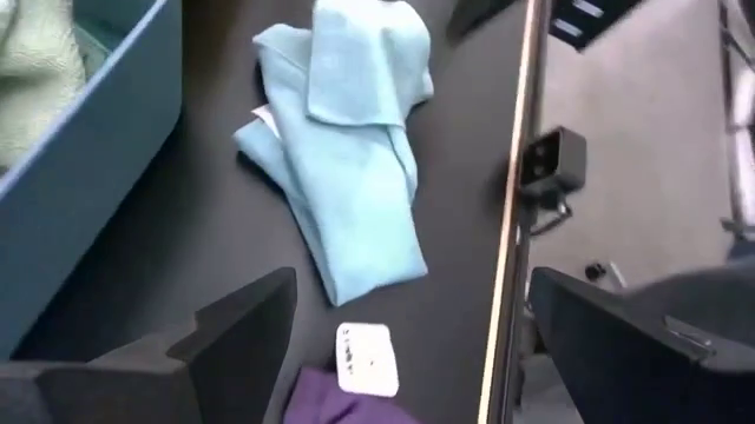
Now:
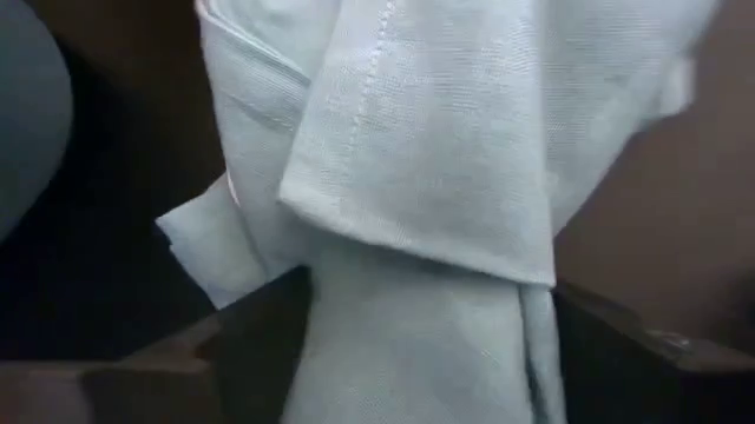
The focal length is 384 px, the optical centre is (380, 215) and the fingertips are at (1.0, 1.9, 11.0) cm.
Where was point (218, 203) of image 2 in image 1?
[260, 124]
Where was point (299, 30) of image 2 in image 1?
[298, 51]
